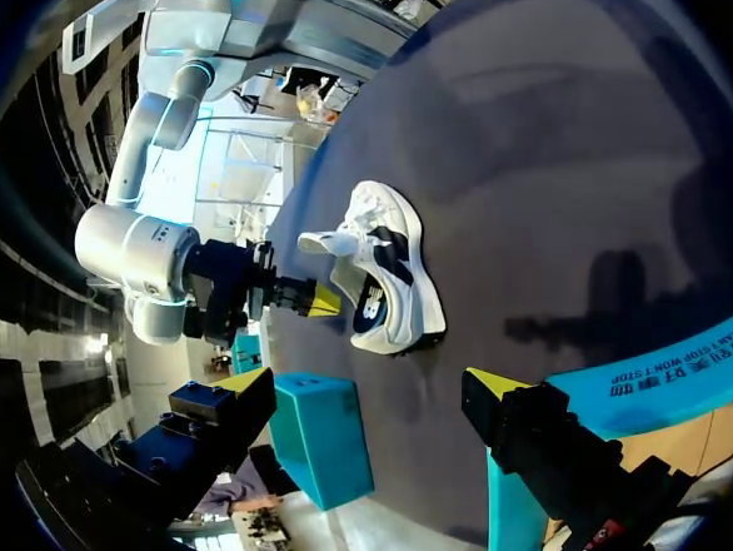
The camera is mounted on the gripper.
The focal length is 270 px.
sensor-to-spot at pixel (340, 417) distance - 501 millimeters.
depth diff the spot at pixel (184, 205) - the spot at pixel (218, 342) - 1462 millimeters.
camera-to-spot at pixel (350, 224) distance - 365 millimeters.
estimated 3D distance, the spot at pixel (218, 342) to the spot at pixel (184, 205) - 2055 millimeters.
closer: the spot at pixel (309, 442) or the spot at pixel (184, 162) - The spot at pixel (309, 442).
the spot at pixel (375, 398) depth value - 481 millimeters.
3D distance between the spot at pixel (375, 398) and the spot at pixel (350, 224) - 336 millimeters.
